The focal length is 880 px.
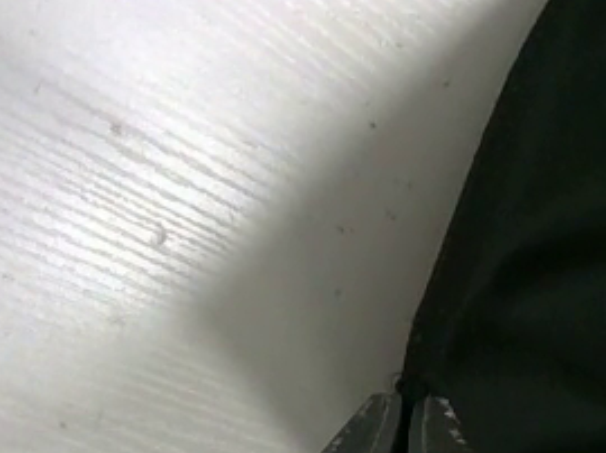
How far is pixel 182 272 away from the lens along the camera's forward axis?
204 mm

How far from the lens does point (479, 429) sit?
232mm

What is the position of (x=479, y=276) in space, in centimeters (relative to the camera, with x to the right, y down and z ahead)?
(4.9, 1.4, 23.7)

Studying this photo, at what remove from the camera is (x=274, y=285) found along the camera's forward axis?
21.5 cm

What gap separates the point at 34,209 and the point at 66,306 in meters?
0.021

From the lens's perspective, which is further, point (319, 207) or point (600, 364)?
point (600, 364)

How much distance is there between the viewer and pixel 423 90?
240 mm

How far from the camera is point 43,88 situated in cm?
19.3

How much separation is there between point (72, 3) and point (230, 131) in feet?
0.138

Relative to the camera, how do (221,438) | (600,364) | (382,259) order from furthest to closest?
1. (600,364)
2. (382,259)
3. (221,438)

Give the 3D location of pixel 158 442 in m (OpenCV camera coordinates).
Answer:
(-0.032, 0.049, 0.199)

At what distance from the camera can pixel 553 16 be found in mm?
262

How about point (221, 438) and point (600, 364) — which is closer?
point (221, 438)

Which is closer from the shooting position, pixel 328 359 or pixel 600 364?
pixel 328 359

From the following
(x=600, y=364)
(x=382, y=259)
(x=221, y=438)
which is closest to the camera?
(x=221, y=438)

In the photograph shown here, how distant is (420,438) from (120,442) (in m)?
0.099

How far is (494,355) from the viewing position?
239 mm

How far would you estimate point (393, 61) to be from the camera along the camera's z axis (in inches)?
9.31

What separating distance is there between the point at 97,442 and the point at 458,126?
12.7cm

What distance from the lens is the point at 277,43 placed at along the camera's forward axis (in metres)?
0.220

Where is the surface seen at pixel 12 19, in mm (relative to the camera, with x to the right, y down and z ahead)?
(-58, -41, 192)

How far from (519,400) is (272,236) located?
86mm

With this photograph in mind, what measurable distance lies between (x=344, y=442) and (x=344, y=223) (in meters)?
0.115
